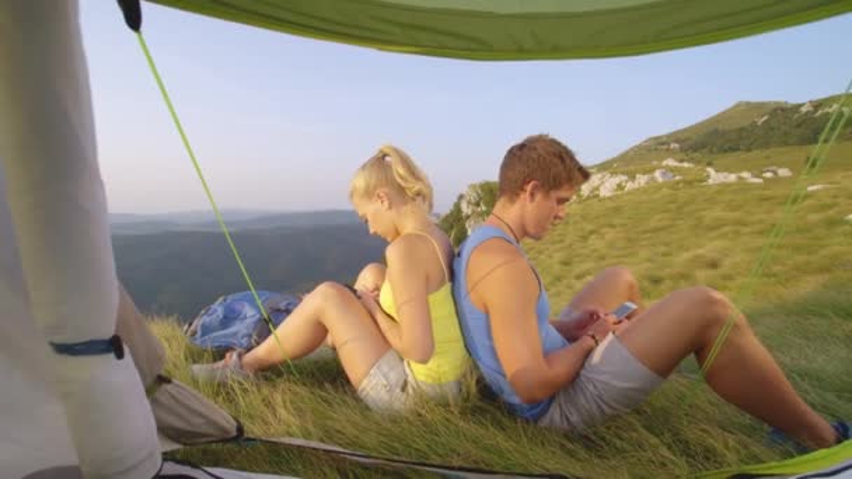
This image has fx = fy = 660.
Determine whether the blonde woman is narrower than 0.2 meters.
a: No
b: Yes
=> a: No
